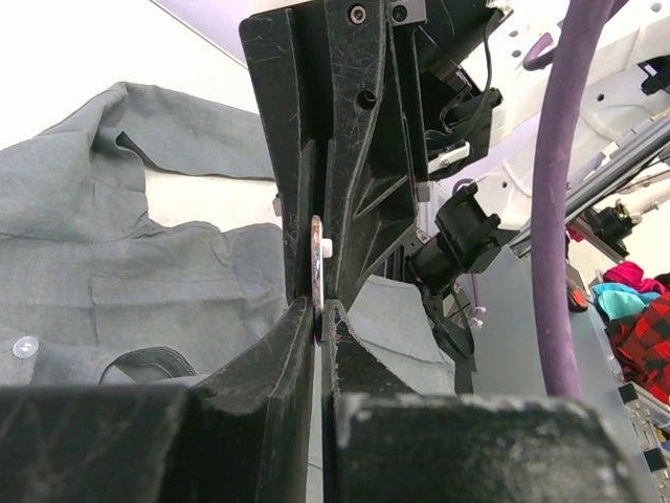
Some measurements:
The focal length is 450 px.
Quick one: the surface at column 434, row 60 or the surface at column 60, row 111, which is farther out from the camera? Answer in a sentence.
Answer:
That would be the surface at column 60, row 111.
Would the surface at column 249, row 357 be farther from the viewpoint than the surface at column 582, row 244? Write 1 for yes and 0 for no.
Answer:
0
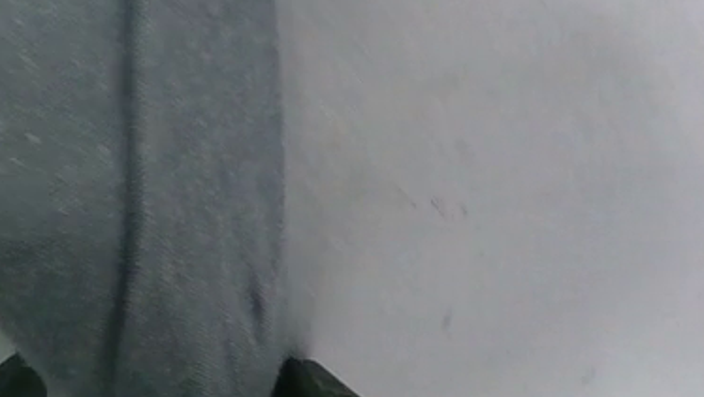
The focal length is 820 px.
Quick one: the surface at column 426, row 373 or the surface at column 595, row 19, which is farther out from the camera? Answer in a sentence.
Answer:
That would be the surface at column 426, row 373.
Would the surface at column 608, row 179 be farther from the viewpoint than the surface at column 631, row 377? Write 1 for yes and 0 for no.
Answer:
0
